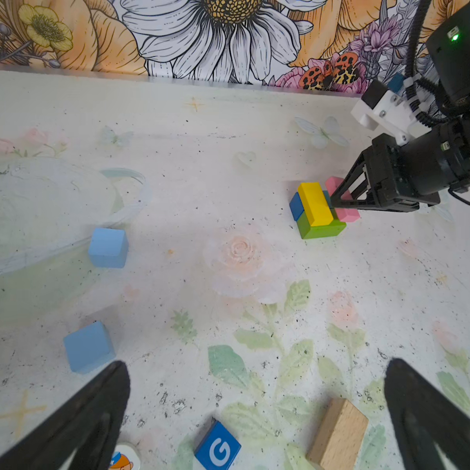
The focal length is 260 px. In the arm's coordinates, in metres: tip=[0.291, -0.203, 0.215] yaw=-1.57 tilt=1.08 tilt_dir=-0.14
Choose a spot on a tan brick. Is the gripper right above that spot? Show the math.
Tan brick: pixel (337, 433)
Spot straight below the gripper: (201, 403)
Error right in the image ≈ 0.127 m
Error up in the image ≈ -0.023 m
Image right, in the arm's axes = (cos(yaw), sin(yaw)) = (cos(-1.57), sin(-1.57)) = (0.001, -1.000)
Image up, in the arm's axes = (-sin(yaw), cos(yaw)) = (1.000, 0.001)
Move = error right · image right + error up · image up = 0.127 · (0.001, -1.000) + (-0.023) · (1.000, 0.001) = (-0.023, -0.127) m
Goal = tip + move = (0.291, -0.203) + (-0.023, -0.127) = (0.268, -0.330) m
Distance to move = √((-0.023)² + (-0.127)²) = 0.129 m
Lined up (within 0.02 m)? 0.129 ≥ 0.02, so no
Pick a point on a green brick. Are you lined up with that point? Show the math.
Green brick: pixel (319, 229)
Spot straight below the gripper: (201, 403)
Error right in the image ≈ 0.136 m
Error up in the image ≈ 0.190 m
Image right, in the arm's axes = (cos(yaw), sin(yaw)) = (cos(-1.57), sin(-1.57)) = (0.001, -1.000)
Image up, in the arm's axes = (-sin(yaw), cos(yaw)) = (1.000, 0.001)
Move = error right · image right + error up · image up = 0.136 · (0.001, -1.000) + 0.190 · (1.000, 0.001) = (0.190, -0.136) m
Goal = tip + move = (0.291, -0.203) + (0.190, -0.136) = (0.481, -0.339) m
Distance to move = √(0.190² + (-0.136)²) = 0.234 m
Lined up (within 0.02 m)? 0.234 ≥ 0.02, so no
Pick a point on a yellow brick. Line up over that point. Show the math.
Yellow brick: pixel (315, 202)
Spot straight below the gripper: (201, 403)
Error right in the image ≈ 0.125 m
Error up in the image ≈ 0.218 m
Image right, in the arm's axes = (cos(yaw), sin(yaw)) = (cos(-1.57), sin(-1.57)) = (0.001, -1.000)
Image up, in the arm's axes = (-sin(yaw), cos(yaw)) = (1.000, 0.001)
Move = error right · image right + error up · image up = 0.125 · (0.001, -1.000) + 0.218 · (1.000, 0.001) = (0.218, -0.125) m
Goal = tip + move = (0.291, -0.203) + (0.218, -0.125) = (0.509, -0.328) m
Distance to move = √(0.218² + (-0.125)²) = 0.251 m
Already lined up (within 0.02 m)? 0.251 ≥ 0.02, so no
